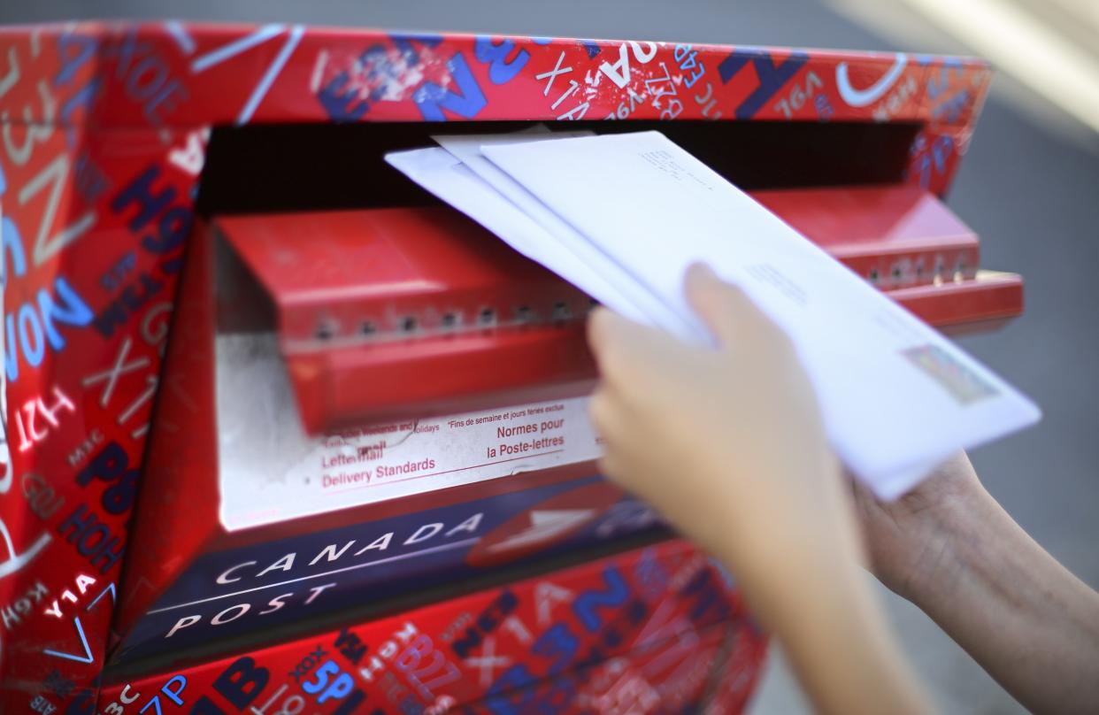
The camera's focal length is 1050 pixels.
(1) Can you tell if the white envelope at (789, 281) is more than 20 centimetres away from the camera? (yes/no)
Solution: Yes.
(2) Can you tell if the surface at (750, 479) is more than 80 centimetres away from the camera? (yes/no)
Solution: No.
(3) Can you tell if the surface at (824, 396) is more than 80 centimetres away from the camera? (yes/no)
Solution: No.
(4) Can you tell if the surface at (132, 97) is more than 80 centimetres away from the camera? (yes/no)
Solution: No.
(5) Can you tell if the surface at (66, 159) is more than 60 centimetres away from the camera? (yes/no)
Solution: No.
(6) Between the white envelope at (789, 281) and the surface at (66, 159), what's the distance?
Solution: Looks like 25.1 centimetres.
